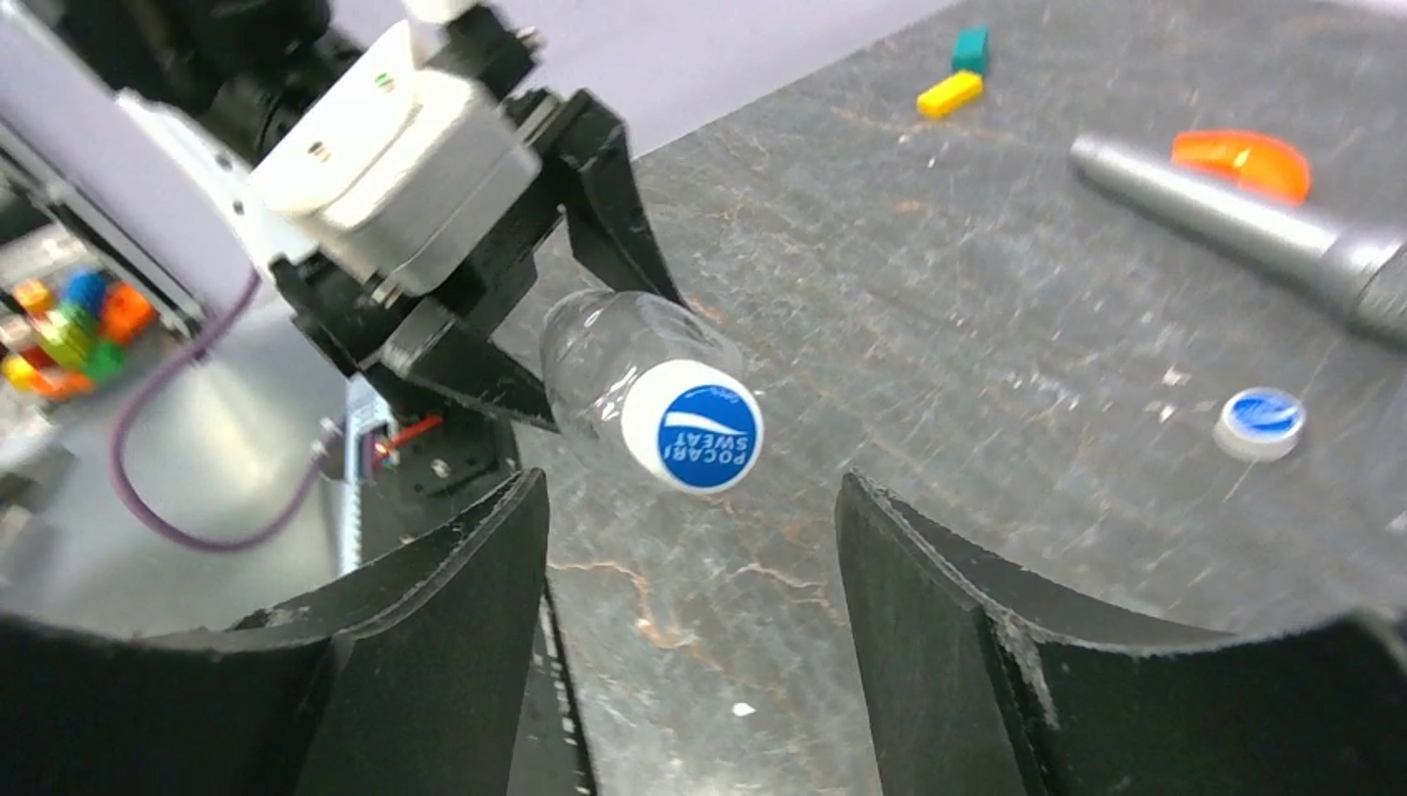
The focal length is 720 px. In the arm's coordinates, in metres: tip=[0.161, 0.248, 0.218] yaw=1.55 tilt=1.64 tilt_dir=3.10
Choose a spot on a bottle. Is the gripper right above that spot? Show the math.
Bottle: pixel (657, 413)
Where the gripper would land: (858, 773)
Gap right in the picture ~ -0.007 m
Gap up in the picture ~ 0.019 m
Picture right, in the arm's axes = (cos(yaw), sin(yaw)) = (cos(1.55), sin(1.55)) = (0.021, 1.000)
Picture up, in the arm's axes = (-sin(yaw), cos(yaw)) = (-1.000, 0.021)
Move = gap right * picture right + gap up * picture up = -0.007 * (0.021, 1.000) + 0.019 * (-1.000, 0.021) = (-0.019, -0.007) m
Target = tip + move = (0.161, 0.248) + (-0.019, -0.007) = (0.142, 0.241) m
Distance to move = sqrt((-0.019)**2 + (-0.007)**2) = 0.02025 m
Lined up (within 0.02 m)? 0.02025 >= 0.02, so no
